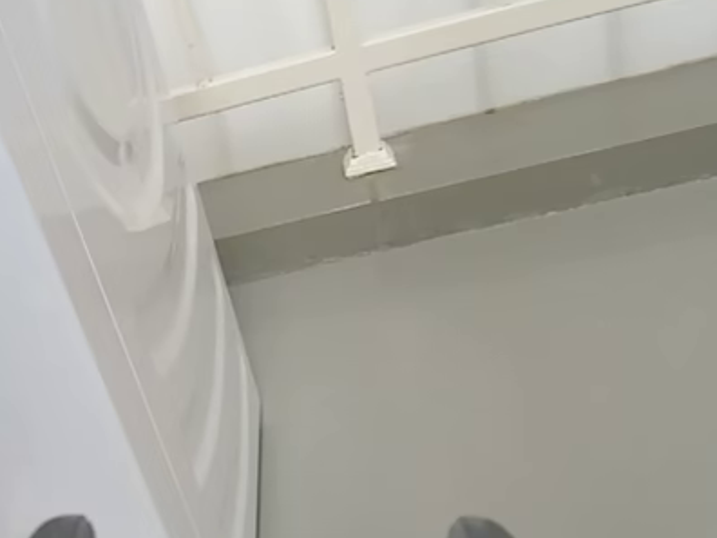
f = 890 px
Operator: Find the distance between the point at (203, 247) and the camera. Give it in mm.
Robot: 728 mm or so.
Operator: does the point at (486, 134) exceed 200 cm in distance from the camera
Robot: no
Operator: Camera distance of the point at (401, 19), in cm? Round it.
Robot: Roughly 114 cm from the viewpoint.
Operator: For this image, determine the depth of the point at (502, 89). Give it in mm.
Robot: It's 1254 mm away.
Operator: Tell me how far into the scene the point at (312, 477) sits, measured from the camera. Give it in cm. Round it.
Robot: Roughly 79 cm from the viewpoint.
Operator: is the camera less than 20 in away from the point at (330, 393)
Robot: no
